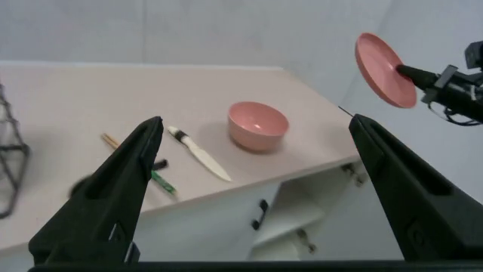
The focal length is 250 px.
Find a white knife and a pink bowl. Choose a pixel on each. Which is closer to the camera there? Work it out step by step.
White knife: at (200, 154), depth ≈ 51.4 cm
Pink bowl: at (257, 122), depth ≈ 63.6 cm
Depths: 51.4 < 63.6
Closer to the camera: white knife
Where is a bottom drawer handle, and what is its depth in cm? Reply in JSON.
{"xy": [264, 205], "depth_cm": 59.1}
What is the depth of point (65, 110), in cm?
54.7
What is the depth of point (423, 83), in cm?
47.2
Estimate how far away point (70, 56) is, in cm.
72.1
